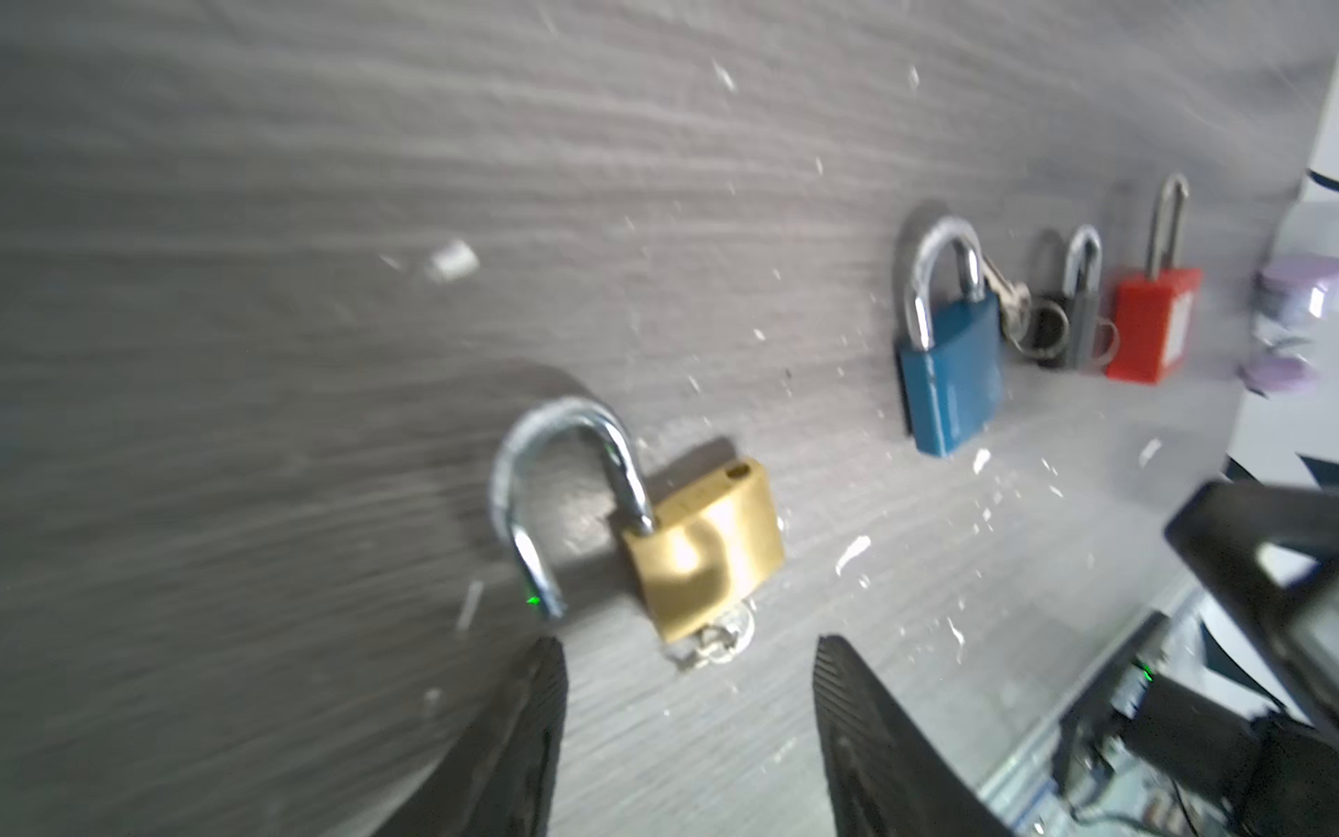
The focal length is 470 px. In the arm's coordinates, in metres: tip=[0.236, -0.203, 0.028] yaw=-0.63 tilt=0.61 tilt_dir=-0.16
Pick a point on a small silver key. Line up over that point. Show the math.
Small silver key: pixel (713, 646)
Where the gripper would land: (659, 643)
Error right in the picture: about 0.021 m
Error up in the picture: about -0.015 m
Picture right, in the arm's axes = (cos(yaw), sin(yaw)) = (cos(-0.63), sin(-0.63)) = (0.808, -0.589)
Picture up, in the arm's axes = (-sin(yaw), cos(yaw)) = (0.589, 0.808)
Move = error right * picture right + error up * picture up = 0.021 * (0.808, -0.589) + (-0.015) * (0.589, 0.808) = (0.008, -0.024) m
New position = tip + move = (0.236, -0.203) + (0.008, -0.024) = (0.244, -0.227) m
Length of the move = sqrt(0.008^2 + (-0.024)^2) = 0.025 m
Lined up already (within 0.02 m)? 0.025 >= 0.02, so no
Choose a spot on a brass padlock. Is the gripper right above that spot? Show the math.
Brass padlock: pixel (702, 542)
Where the gripper would land: (659, 643)
Error right in the picture: about 0.009 m
Error up in the picture: about 0.021 m
Picture right, in the arm's axes = (cos(yaw), sin(yaw)) = (cos(-0.63), sin(-0.63)) = (0.808, -0.589)
Picture up, in the arm's axes = (-sin(yaw), cos(yaw)) = (0.589, 0.808)
Move = error right * picture right + error up * picture up = 0.009 * (0.808, -0.589) + 0.021 * (0.589, 0.808) = (0.020, 0.012) m
New position = tip + move = (0.236, -0.203) + (0.020, 0.012) = (0.256, -0.191) m
Length of the move = sqrt(0.020^2 + 0.012^2) = 0.023 m
Lined up (within 0.02 m)? 0.023 >= 0.02, so no
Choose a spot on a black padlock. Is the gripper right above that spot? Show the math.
Black padlock: pixel (1065, 319)
Where the gripper would land: (659, 643)
Error right in the picture: about 0.176 m
Error up in the picture: about 0.061 m
Picture right, in the arm's axes = (cos(yaw), sin(yaw)) = (cos(-0.63), sin(-0.63)) = (0.808, -0.589)
Picture up, in the arm's axes = (-sin(yaw), cos(yaw)) = (0.589, 0.808)
Move = error right * picture right + error up * picture up = 0.176 * (0.808, -0.589) + 0.061 * (0.589, 0.808) = (0.178, -0.054) m
New position = tip + move = (0.236, -0.203) + (0.178, -0.054) = (0.414, -0.257) m
Length of the move = sqrt(0.178^2 + (-0.054)^2) = 0.186 m
Lined up (within 0.02 m)? 0.186 >= 0.02, so no
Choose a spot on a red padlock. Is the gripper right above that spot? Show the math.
Red padlock: pixel (1152, 319)
Where the gripper would land: (659, 643)
Error right in the picture: about 0.256 m
Error up in the picture: about 0.059 m
Picture right, in the arm's axes = (cos(yaw), sin(yaw)) = (cos(-0.63), sin(-0.63)) = (0.808, -0.589)
Picture up, in the arm's axes = (-sin(yaw), cos(yaw)) = (0.589, 0.808)
Move = error right * picture right + error up * picture up = 0.256 * (0.808, -0.589) + 0.059 * (0.589, 0.808) = (0.242, -0.103) m
New position = tip + move = (0.236, -0.203) + (0.242, -0.103) = (0.478, -0.306) m
Length of the move = sqrt(0.242^2 + (-0.103)^2) = 0.263 m
Lined up (within 0.02 m)? 0.263 >= 0.02, so no
